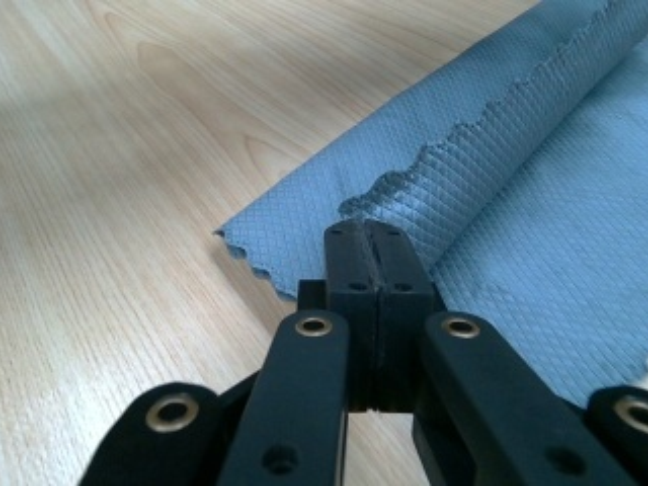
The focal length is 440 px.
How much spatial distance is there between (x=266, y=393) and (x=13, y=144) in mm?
229

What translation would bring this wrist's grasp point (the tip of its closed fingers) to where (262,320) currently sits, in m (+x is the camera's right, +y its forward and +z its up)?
(-0.030, 0.033, -0.019)

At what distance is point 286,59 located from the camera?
0.820ft

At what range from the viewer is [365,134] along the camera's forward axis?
0.607 ft

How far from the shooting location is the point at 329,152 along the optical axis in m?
0.180

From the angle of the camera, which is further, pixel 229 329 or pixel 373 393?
pixel 229 329

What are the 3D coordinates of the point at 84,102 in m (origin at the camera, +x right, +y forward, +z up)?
(-0.130, 0.237, 0.076)

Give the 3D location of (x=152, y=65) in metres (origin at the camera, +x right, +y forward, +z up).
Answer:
(-0.100, 0.256, 0.104)

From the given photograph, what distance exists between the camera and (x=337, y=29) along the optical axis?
0.267 metres

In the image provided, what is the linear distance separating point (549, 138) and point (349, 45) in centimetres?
12.6

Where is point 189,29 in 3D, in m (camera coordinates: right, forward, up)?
(-0.087, 0.282, 0.138)

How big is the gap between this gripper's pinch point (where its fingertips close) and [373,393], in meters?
0.039

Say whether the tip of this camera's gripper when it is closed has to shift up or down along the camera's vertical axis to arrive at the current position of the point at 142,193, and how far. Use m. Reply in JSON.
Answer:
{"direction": "up", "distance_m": 0.028}

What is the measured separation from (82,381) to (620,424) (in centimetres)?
14.1

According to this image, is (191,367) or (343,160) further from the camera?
(343,160)

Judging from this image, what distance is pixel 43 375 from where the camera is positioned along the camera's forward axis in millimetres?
139

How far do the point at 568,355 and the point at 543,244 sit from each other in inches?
2.03

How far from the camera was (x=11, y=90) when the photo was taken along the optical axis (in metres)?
0.250

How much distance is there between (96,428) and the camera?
12.7 cm

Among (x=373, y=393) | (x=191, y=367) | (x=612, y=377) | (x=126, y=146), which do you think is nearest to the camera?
(x=373, y=393)

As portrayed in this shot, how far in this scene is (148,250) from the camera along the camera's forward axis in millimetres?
169

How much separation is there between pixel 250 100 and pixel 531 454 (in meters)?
0.212

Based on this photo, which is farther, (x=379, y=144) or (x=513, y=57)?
(x=513, y=57)

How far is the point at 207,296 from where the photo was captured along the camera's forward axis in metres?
0.153

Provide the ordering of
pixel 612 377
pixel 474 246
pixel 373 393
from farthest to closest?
pixel 474 246 → pixel 612 377 → pixel 373 393

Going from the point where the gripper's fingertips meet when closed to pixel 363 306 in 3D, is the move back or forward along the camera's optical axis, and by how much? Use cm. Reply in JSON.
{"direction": "back", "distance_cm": 3.5}

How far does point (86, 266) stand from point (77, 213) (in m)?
0.031
